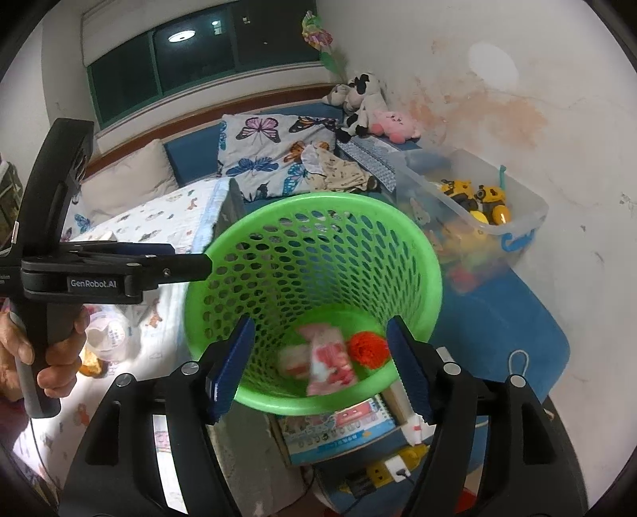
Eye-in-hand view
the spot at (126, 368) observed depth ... 19.9 centimetres
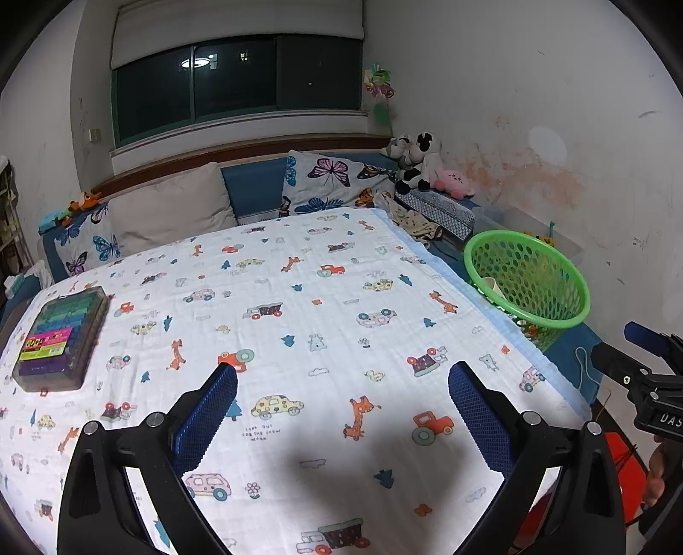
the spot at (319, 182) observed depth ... 118.5 centimetres
